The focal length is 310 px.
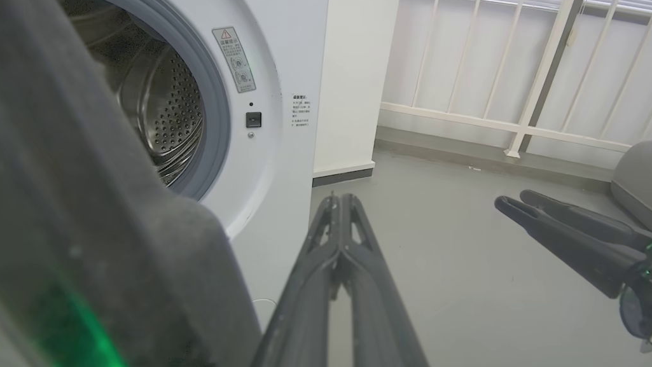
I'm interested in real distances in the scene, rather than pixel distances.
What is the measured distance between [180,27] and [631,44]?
5.004 ft

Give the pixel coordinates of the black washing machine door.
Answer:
[37,219]

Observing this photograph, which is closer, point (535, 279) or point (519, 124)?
point (535, 279)

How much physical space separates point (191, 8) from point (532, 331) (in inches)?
37.31

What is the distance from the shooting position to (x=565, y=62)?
1147mm

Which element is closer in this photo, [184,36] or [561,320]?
[184,36]

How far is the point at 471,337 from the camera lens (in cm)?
70.5

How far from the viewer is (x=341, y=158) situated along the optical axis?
134.2 centimetres

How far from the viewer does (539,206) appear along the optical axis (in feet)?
0.804

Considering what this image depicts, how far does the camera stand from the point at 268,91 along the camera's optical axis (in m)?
0.445

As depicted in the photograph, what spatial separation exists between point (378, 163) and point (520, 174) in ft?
2.139

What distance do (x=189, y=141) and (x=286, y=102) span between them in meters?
0.157

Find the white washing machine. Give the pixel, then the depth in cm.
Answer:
(284, 60), 42.0 cm

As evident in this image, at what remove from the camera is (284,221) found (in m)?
0.547

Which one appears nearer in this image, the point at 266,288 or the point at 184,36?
the point at 184,36

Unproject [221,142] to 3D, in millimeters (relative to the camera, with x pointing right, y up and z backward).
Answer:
(-147, 58, -450)

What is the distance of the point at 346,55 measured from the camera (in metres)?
1.131

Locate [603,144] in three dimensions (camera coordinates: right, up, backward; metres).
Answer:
(1.187, 0.170, -1.228)

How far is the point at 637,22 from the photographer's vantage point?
40.08 inches
